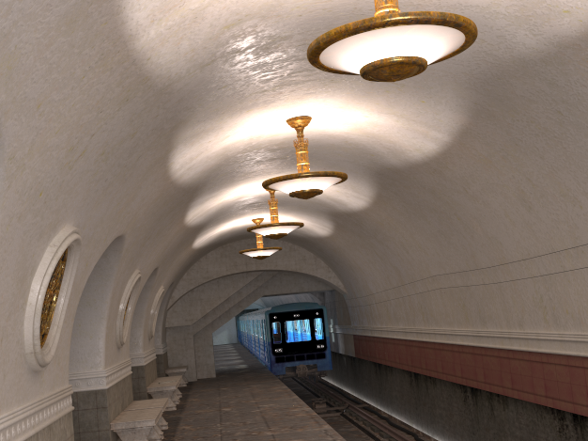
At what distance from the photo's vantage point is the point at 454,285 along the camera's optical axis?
45.0 ft

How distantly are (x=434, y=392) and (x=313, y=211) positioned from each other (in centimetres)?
441

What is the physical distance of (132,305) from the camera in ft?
43.8

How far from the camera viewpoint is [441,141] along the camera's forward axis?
31.9 feet

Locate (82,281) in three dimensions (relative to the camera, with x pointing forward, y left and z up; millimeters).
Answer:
(8476, 2176, -627)

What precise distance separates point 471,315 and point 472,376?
107 centimetres

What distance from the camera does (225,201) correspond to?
15093 mm

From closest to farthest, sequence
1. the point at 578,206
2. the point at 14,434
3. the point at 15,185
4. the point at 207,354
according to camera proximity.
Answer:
the point at 15,185 → the point at 14,434 → the point at 578,206 → the point at 207,354

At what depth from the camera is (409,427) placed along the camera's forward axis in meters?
18.6

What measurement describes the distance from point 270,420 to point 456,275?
393 centimetres

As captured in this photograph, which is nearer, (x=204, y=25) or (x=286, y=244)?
(x=204, y=25)

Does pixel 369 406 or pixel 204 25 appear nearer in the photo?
pixel 204 25

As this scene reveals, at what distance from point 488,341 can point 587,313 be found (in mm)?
3485

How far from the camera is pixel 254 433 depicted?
12.6 metres

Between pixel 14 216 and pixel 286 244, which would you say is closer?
pixel 14 216

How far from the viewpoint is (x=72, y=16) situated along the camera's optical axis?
4.17 m

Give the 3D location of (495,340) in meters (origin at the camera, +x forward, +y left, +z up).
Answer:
(12.23, -2.94, -1.76)

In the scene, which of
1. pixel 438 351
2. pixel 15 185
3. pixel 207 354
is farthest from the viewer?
pixel 207 354

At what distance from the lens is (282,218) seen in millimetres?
19436

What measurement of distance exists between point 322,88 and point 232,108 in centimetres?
96

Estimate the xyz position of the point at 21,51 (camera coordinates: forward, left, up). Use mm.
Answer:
(3937, 1299, 804)

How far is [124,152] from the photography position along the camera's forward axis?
23.5 feet

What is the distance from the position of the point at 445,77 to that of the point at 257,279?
18.2 meters
